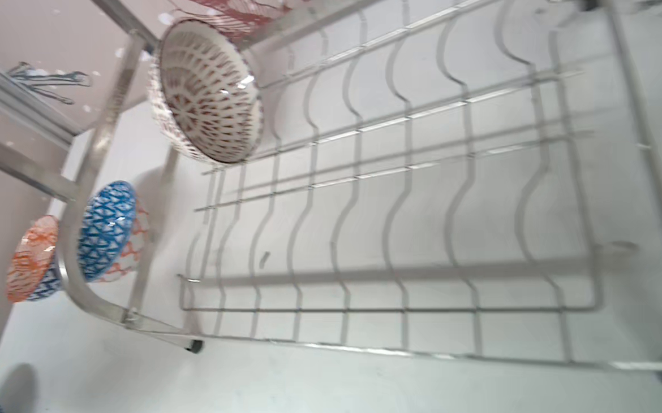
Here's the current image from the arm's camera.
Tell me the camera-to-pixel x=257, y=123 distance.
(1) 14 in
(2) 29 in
1
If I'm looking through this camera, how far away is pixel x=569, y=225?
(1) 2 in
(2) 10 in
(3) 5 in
2
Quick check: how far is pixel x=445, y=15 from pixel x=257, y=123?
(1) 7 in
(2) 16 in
1
